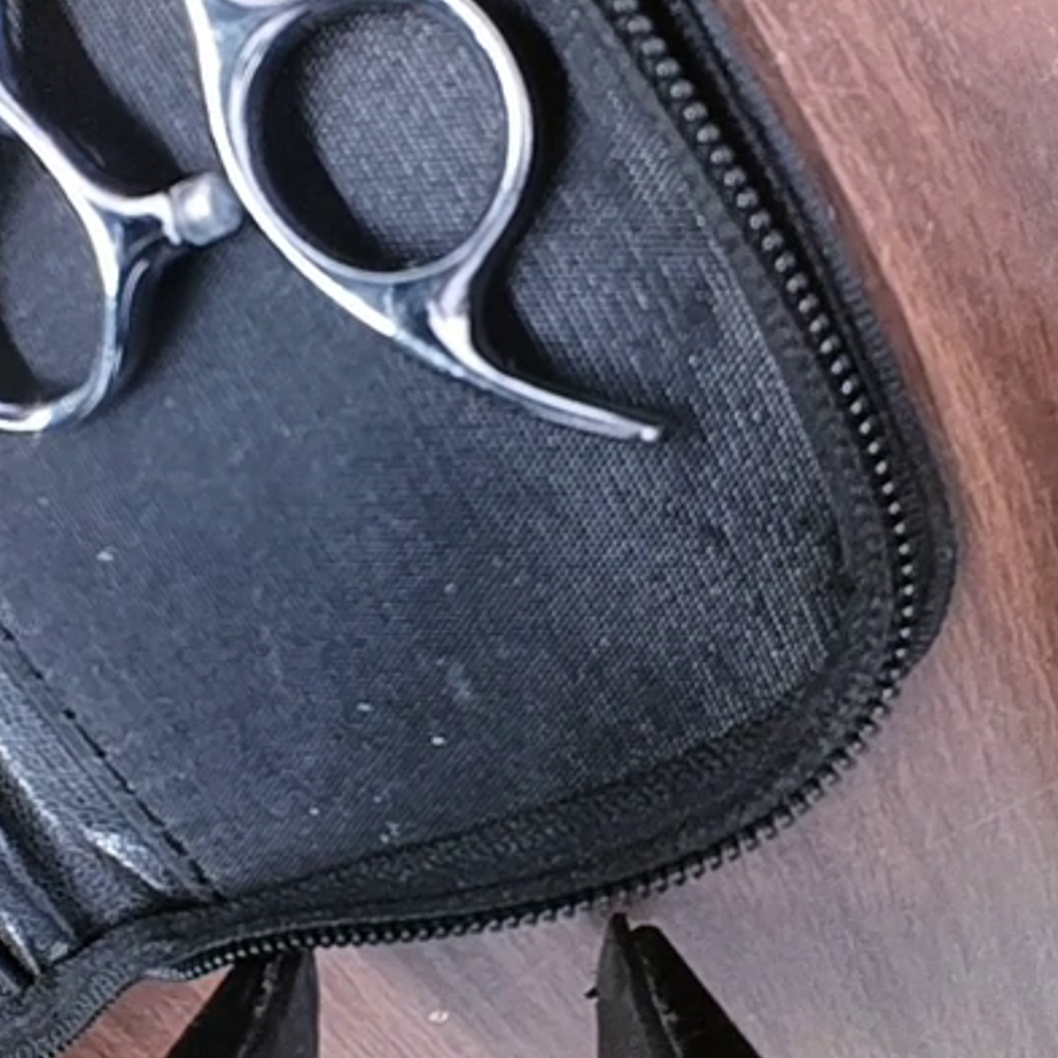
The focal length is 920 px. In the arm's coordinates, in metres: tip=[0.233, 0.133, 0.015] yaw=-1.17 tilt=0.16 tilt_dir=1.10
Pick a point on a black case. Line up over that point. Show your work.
Black case: pixel (316, 650)
Where the gripper would land: (463, 924)
Offset right in the picture ~ -0.012 m
Offset up in the picture ~ 0.041 m
Picture right, in the arm's axes = (cos(yaw), sin(yaw)) = (cos(-1.17), sin(-1.17)) = (0.390, -0.921)
Picture up, in the arm's axes = (-sin(yaw), cos(yaw)) = (0.921, 0.390)
Move = offset right * picture right + offset up * picture up = -0.012 * (0.390, -0.921) + 0.041 * (0.921, 0.390) = (0.033, 0.027) m
Goal = tip + move = (0.233, 0.133) + (0.033, 0.027) = (0.266, 0.160) m
Distance to move = sqrt(0.033**2 + 0.027**2) = 0.043 m
Lined up before moving (within 0.02 m)? 0.043 >= 0.02, so no
